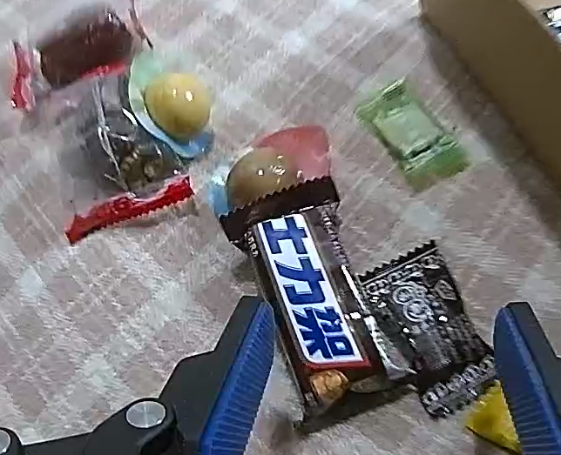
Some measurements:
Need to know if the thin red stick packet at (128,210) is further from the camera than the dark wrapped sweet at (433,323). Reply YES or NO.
YES
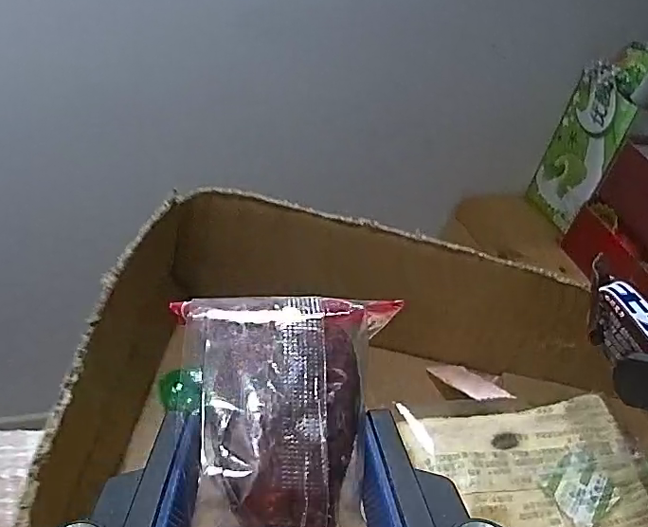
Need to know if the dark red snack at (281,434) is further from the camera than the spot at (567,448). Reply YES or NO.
NO
